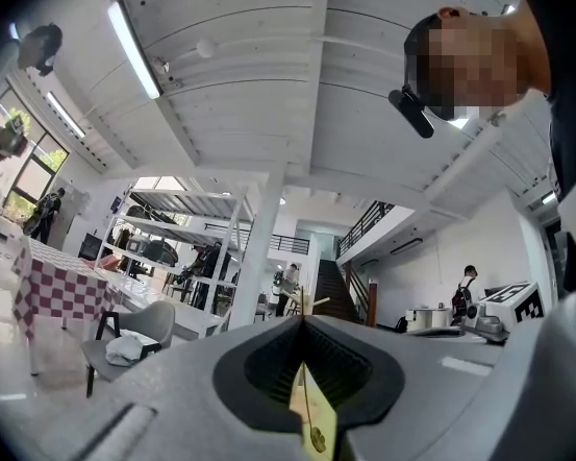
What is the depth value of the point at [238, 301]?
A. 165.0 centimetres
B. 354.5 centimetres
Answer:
A
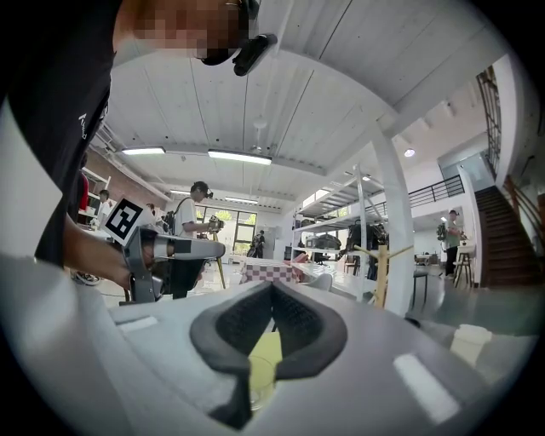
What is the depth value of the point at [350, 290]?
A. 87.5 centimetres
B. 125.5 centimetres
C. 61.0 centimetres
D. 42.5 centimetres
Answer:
B
